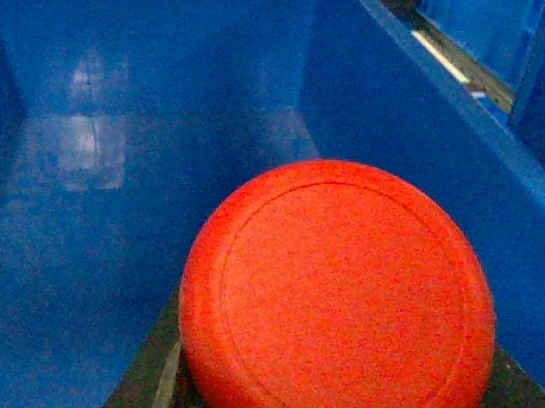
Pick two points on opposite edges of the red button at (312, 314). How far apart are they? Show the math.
Actual size ≈ 3.7 cm
Edges: (179, 314), (494, 314)
Size in pixels = 494 − 179 = 315 px
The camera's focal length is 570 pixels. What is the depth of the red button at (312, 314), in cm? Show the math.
Distance = focal length × actual size ÷ size in pixels = 570 × 3.7 ÷ 315 = 6.7 cm
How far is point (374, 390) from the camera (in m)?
0.06
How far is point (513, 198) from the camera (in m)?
0.28
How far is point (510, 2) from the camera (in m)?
0.74
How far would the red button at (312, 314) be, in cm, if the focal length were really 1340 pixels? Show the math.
Distance = focal length × actual size ÷ size in pixels = 1340 × 3.7 ÷ 315 = 15.7 cm
